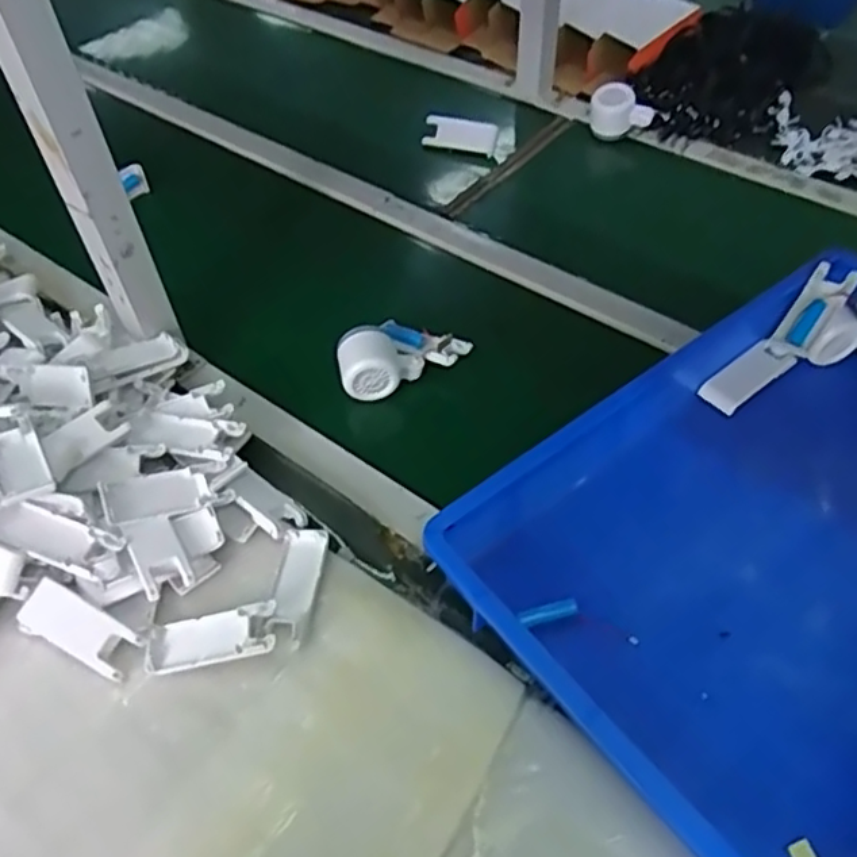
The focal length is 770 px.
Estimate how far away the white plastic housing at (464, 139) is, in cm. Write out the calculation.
Opposite edges: (423, 136), (495, 148)
Actual span ~ 10.3 cm
Span in the image = sqrt((495 - 423)**2 + (148 - 136)**2) = 73 px
Depth = focal length * actual span / span in the image = 770 * 10.3 / 73 = 108.6 cm
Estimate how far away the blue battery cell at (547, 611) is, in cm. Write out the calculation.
Opposite edges: (519, 622), (577, 605)
Actual span ~ 4.7 cm
Span in the image = sqrt((577 - 519)**2 + (622 - 605)**2) = 60 px
Depth = focal length * actual span / span in the image = 770 * 4.7 / 60 = 60.3 cm
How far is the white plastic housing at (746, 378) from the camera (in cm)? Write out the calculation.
Opposite edges: (711, 405), (781, 349)
Actual span ~ 8.8 cm
Span in the image = sqrt((781 - 711)**2 + (405 - 349)**2) = 90 px
Depth = focal length * actual span / span in the image = 770 * 8.8 / 90 = 75.3 cm
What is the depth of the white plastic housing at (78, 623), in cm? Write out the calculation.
Opposite edges: (16, 616), (122, 676)
Actual span ~ 9.6 cm
Span in the image = sqrt((122 - 16)**2 + (676 - 616)**2) = 122 px
Depth = focal length * actual span / span in the image = 770 * 9.6 / 122 = 60.6 cm
